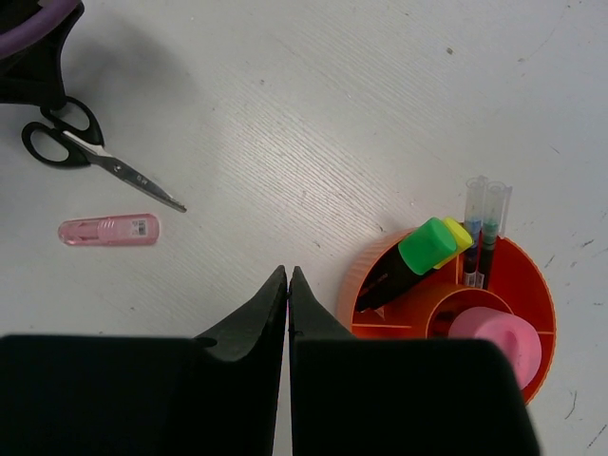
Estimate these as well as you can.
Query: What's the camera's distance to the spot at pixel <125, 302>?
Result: It's roughly 33.5 centimetres from the lens.
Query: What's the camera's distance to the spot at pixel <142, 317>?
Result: It's roughly 33.5 centimetres from the lens.
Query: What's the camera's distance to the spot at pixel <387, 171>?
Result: It's roughly 35.5 centimetres from the lens.
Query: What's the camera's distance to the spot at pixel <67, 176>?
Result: It's roughly 33.6 centimetres from the lens.
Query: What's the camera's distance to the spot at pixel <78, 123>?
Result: It's roughly 33.8 centimetres from the lens.
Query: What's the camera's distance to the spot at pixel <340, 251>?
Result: It's roughly 34.9 centimetres from the lens.
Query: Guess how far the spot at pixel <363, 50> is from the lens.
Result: About 35.9 centimetres.
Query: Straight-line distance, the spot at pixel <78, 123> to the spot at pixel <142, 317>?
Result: Best guess: 18.7 centimetres.
